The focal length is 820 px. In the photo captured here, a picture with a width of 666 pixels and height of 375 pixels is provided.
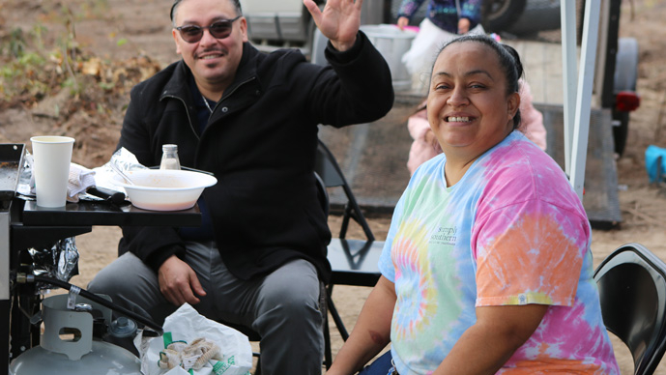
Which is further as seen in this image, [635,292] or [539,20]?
[539,20]

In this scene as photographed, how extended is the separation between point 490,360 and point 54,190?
3.64ft

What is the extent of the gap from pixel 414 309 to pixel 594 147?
4.88 metres

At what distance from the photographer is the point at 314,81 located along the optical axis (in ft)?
9.56

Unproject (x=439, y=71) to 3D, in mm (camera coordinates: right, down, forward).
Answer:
(262, -287, 2021)

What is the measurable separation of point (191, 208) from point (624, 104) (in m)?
5.61

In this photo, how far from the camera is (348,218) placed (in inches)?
149

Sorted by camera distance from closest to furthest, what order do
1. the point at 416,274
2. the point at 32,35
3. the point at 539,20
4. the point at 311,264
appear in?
the point at 416,274, the point at 311,264, the point at 539,20, the point at 32,35

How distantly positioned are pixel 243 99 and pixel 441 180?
1.05 meters

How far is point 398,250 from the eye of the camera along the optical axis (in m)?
2.06

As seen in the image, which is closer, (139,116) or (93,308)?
(93,308)

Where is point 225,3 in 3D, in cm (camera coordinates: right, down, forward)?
(-38, -65, 289)

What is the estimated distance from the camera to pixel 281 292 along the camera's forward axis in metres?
2.54

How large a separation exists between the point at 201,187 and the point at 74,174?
0.32 m

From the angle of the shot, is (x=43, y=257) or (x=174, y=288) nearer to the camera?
(x=43, y=257)

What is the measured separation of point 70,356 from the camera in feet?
7.11

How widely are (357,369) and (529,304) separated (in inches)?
25.7

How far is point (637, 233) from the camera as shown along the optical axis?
5889mm

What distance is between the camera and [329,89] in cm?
284

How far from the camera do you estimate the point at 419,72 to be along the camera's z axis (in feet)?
19.5

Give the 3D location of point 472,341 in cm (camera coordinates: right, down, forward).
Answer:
(30, 33, 176)

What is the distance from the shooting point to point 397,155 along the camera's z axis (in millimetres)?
6438

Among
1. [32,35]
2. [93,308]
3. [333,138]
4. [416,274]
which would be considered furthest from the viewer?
[32,35]
